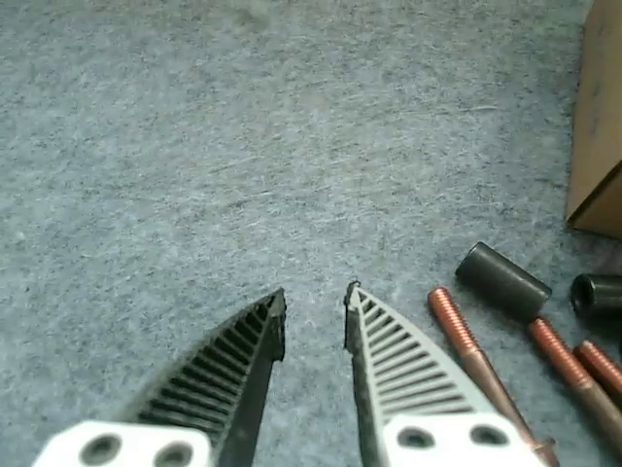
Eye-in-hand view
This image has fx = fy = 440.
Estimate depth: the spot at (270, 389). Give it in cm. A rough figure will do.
18 centimetres

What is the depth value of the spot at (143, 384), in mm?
184 millimetres

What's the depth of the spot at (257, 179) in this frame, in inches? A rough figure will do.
9 inches

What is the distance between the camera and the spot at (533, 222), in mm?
205 millimetres

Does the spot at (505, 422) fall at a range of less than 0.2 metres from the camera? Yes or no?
Yes

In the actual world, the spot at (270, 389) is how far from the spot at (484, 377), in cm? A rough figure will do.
8 centimetres

